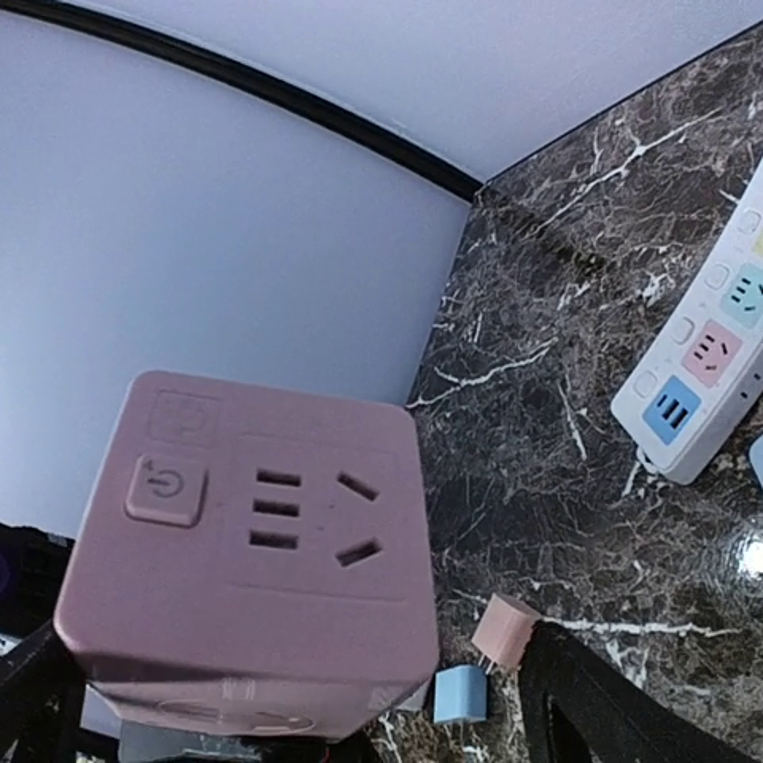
Query: To put the white power strip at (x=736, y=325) where the pink plug block at (x=503, y=635) is, should it go right or left in the photo?
Result: left
Query: The pink adapter block at (x=248, y=592) doesn't move. Which way, right or left, does the white power strip need to travel in the image to reach it?
Result: left
Query: Take the white power strip as the reference point: in the frame, is the pink adapter block at (x=248, y=592) up or down from it?
Result: down
Query: If the white power strip is your reference, is the pink plug block at (x=503, y=635) up or down in this image?
Result: down
Query: How does the white power strip compare with the pink adapter block at (x=248, y=592) in distance from the camera? Answer farther or closer.
Result: farther
Query: What depth direction, closer to the camera or farther from it, takes the pink adapter block at (x=248, y=592) to the pink plug block at (x=503, y=635)?
Result: farther
